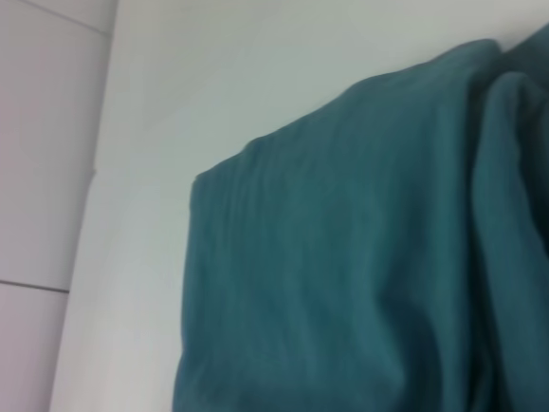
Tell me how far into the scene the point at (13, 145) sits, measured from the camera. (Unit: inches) 29.9 in or so.
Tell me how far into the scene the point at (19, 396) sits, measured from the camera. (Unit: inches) 27.8 in or so.
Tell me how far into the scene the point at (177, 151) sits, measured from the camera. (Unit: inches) 21.0 in or so.
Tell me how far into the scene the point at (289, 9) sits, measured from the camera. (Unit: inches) 16.1 in or so.
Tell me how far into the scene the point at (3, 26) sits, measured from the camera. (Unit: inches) 30.7 in or so.
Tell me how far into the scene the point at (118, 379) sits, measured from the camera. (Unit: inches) 20.8 in or so.
